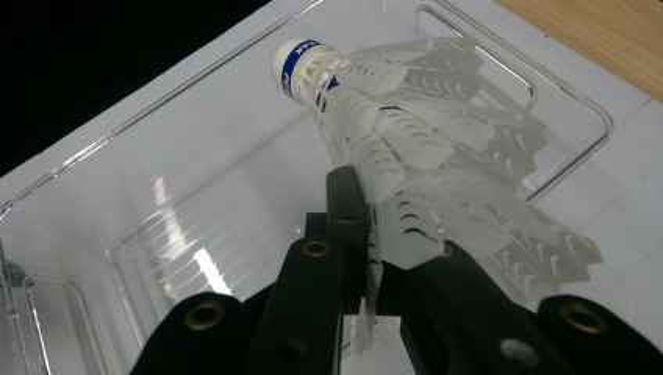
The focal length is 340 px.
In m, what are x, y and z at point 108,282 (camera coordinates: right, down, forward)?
(-0.155, 0.066, 0.235)

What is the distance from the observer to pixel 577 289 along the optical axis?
0.599 feet

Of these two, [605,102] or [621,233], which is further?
[605,102]

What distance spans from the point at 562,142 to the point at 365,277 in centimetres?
19.8

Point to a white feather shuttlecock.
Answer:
(391, 132)

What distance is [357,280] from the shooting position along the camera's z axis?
8.1 centimetres

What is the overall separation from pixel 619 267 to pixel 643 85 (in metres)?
0.123

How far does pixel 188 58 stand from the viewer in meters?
0.306

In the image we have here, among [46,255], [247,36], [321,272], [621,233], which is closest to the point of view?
[321,272]

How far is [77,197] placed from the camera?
26.9 cm

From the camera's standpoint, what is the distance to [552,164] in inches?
8.29

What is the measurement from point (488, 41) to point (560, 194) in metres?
0.127

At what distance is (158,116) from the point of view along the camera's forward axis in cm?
28.6

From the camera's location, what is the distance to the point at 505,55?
0.811 feet

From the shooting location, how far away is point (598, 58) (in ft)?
0.754

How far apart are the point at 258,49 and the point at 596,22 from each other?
253 mm

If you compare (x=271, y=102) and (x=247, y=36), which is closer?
(x=271, y=102)

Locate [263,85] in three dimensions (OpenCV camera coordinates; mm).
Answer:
(-55, -84, 277)
